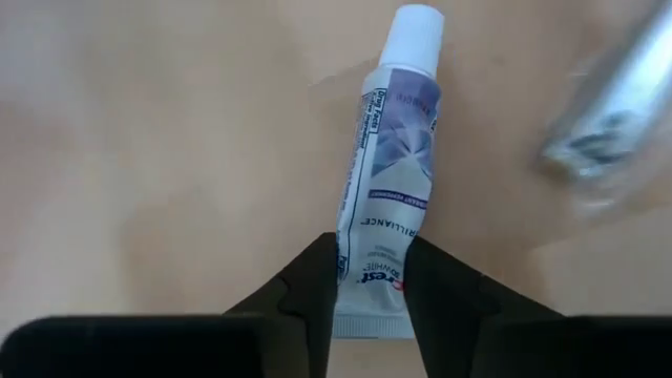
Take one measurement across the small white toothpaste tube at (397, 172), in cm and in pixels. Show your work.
True size ≈ 2.3 cm
Endpoints: (350, 167), (432, 177)
Size in the image = √((432 - 350)² + (177 - 167)²) = 83 px
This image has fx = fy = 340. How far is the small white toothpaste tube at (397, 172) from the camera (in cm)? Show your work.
Depth = focal length × true size / size in the image = 340 × 2.3 / 83 = 9.4 cm
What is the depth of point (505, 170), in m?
0.109
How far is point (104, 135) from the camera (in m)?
0.137
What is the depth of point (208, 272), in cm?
12.5
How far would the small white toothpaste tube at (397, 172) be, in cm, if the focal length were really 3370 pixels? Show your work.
Depth = focal length × true size / size in the image = 3370 × 2.3 / 83 = 93.4 cm
